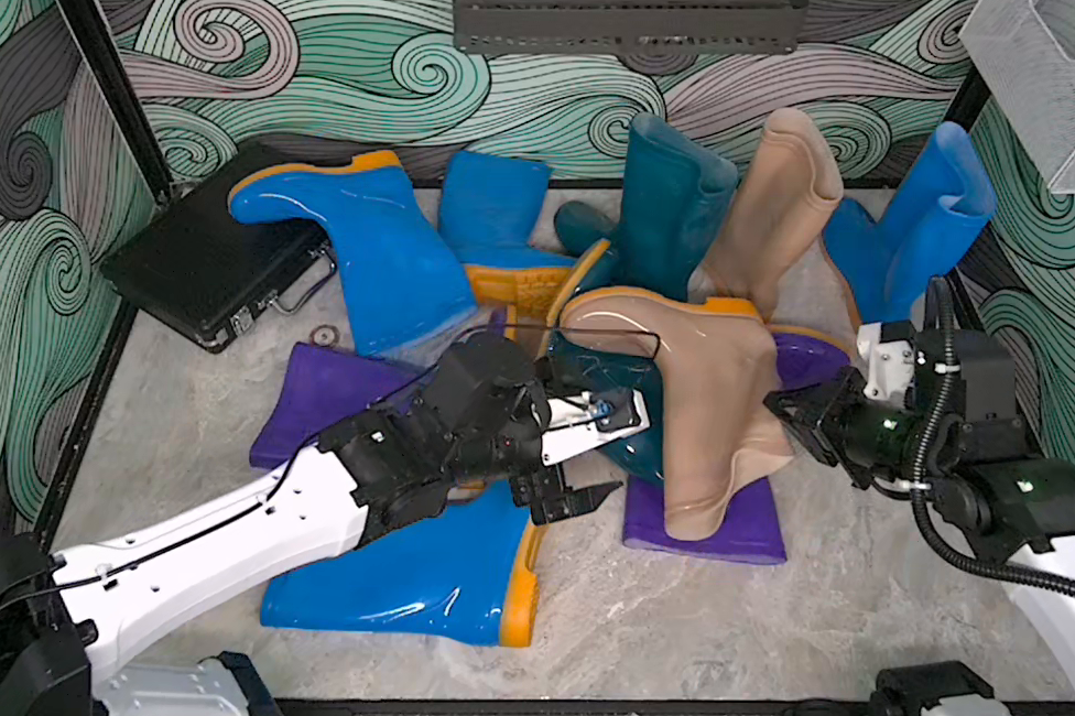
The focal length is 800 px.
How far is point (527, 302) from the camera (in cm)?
105.3
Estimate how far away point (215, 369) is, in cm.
103.1
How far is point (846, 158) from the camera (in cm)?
125.0
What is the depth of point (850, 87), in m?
1.156
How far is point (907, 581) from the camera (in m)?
0.857
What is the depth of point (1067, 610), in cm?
47.5
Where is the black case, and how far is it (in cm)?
(214, 273), 108.1 cm
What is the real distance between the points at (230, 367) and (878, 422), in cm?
75.4
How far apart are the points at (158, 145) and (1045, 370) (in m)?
1.264
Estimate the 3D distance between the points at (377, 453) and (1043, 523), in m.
0.437
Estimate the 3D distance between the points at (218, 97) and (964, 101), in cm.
106.7
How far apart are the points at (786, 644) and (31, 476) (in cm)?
86.5
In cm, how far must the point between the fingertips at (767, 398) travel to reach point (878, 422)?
13.3
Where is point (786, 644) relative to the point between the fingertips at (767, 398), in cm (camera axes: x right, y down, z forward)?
3.4, 25.9, 4.2
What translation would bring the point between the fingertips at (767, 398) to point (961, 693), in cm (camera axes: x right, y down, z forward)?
11.3, 21.3, -13.0
